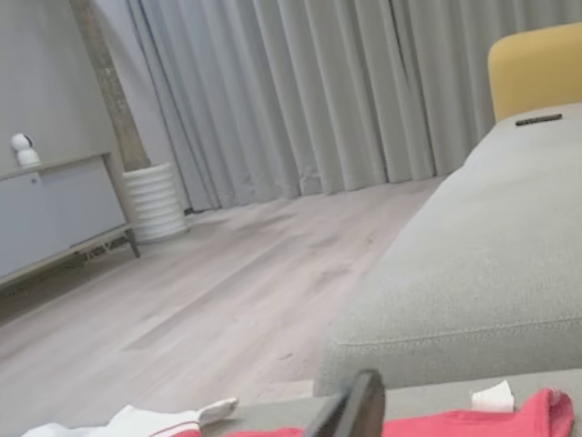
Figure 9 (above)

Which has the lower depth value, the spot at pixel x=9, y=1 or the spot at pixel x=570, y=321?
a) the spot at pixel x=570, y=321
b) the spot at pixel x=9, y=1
a
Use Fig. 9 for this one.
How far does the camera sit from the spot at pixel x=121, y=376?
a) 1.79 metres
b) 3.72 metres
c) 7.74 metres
a
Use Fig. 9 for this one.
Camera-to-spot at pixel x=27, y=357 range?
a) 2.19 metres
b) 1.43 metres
a
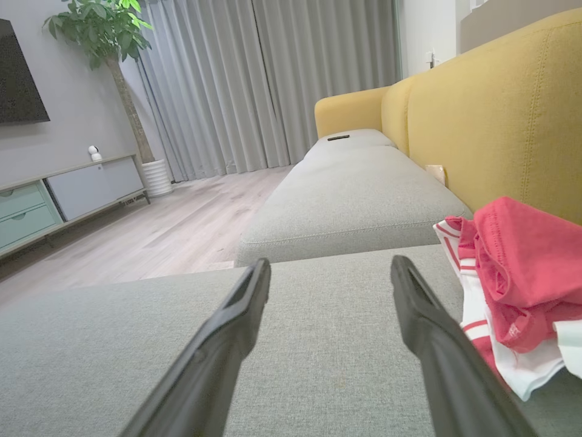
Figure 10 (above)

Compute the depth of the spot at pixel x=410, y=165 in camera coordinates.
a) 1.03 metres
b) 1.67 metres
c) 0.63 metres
a
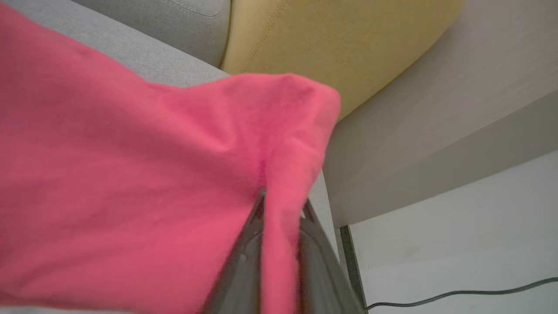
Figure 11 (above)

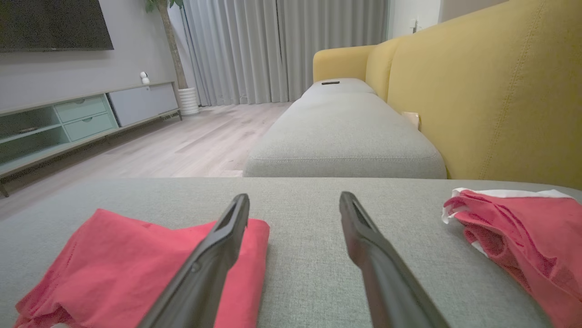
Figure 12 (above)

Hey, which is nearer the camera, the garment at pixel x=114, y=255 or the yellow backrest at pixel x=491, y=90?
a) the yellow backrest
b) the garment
b
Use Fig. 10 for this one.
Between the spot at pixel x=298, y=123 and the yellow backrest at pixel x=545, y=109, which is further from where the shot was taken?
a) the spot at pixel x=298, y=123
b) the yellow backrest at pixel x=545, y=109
a
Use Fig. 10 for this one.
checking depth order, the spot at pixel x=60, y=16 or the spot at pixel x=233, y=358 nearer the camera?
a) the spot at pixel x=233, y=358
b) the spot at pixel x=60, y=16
a
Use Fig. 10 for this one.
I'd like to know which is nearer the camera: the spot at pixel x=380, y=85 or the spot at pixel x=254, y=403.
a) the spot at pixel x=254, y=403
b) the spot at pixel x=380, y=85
a
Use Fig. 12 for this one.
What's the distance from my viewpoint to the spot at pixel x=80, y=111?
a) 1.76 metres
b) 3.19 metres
a
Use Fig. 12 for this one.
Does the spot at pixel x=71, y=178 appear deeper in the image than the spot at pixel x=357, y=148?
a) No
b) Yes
b
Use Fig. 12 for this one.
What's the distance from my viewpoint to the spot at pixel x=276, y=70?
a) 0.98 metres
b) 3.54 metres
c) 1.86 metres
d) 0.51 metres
b
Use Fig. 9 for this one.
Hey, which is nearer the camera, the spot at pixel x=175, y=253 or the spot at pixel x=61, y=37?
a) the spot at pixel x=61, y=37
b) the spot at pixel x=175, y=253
b
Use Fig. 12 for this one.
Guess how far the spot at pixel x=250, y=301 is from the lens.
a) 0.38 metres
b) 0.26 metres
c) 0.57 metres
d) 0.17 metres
d
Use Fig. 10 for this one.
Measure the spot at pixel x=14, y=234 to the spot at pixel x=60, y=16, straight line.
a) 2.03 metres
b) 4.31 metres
a
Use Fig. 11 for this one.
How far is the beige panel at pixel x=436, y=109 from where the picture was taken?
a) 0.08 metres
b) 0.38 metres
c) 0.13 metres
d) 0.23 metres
b
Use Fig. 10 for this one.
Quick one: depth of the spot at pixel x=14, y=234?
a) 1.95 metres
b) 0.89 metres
a
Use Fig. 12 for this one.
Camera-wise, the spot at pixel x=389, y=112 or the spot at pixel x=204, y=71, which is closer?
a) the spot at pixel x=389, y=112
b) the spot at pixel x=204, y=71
a
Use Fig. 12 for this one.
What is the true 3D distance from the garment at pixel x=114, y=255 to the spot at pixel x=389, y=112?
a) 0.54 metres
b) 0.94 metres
b
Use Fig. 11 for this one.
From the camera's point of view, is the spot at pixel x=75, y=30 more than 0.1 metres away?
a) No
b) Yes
b
